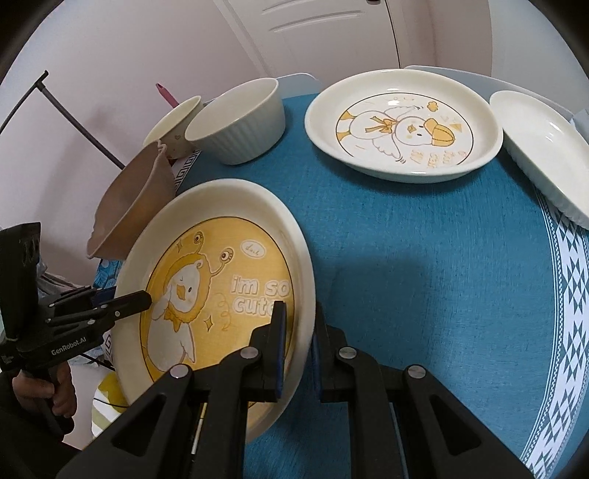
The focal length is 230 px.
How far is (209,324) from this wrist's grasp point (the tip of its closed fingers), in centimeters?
6.4

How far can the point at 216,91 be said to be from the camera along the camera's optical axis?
842mm

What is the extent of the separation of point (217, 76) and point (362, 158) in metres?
1.054

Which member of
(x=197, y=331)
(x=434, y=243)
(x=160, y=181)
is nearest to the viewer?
(x=434, y=243)

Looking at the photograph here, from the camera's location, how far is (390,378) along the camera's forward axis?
0.066 meters

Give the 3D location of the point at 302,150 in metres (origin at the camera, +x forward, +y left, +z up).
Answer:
(0.199, -0.011, 0.090)

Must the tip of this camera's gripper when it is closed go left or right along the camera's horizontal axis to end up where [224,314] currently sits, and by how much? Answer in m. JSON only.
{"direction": "left", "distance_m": 0.047}

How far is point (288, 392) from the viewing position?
8.9cm

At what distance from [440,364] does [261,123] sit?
0.229 metres

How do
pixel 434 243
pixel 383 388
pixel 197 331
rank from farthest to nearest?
pixel 197 331
pixel 434 243
pixel 383 388

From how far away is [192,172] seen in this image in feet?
0.849

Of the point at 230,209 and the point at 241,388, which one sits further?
the point at 230,209

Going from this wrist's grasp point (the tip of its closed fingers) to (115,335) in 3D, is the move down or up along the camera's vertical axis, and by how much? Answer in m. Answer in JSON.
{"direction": "down", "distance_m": 0.041}

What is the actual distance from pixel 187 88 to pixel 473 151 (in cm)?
100.4

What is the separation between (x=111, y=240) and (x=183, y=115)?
25.2 cm

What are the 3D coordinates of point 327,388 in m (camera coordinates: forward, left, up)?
(0.064, -0.012, -0.045)

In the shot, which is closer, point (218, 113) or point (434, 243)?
point (434, 243)

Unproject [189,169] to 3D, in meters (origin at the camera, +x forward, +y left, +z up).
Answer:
(0.268, 0.134, 0.104)

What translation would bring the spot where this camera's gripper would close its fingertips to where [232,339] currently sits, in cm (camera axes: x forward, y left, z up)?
(0.8, 3.9, -2.2)

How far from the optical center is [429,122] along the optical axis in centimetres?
16.0

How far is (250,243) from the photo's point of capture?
159 millimetres

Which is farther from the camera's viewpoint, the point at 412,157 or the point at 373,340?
the point at 412,157

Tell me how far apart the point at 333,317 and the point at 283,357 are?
56 mm

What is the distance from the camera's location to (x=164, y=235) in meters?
0.185

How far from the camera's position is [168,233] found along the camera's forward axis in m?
0.185

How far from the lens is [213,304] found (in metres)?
0.153

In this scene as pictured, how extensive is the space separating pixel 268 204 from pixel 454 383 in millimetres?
156
